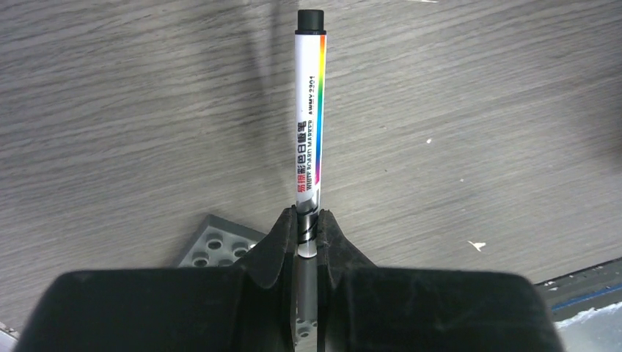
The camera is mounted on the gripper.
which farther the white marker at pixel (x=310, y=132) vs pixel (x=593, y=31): pixel (x=593, y=31)
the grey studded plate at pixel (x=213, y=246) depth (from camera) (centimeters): 18
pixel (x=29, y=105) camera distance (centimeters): 12
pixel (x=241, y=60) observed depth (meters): 0.13
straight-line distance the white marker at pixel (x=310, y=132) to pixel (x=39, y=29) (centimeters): 10
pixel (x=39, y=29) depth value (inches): 4
